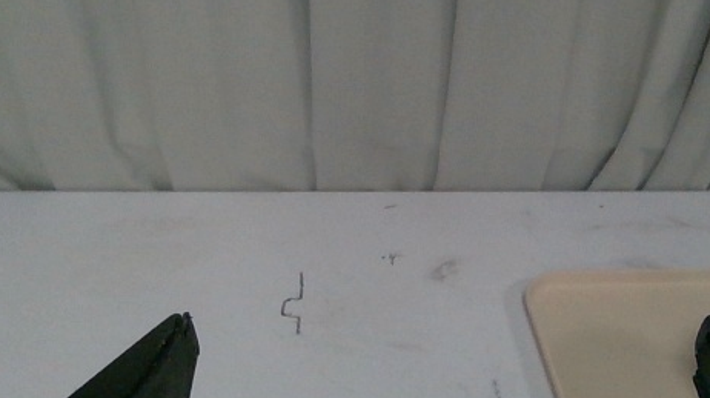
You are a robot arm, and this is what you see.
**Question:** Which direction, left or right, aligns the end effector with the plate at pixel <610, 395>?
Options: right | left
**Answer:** right

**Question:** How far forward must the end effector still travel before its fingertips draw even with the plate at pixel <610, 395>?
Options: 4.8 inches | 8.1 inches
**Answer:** 8.1 inches

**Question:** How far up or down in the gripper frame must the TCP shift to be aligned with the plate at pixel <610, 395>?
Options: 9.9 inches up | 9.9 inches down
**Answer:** 9.9 inches down

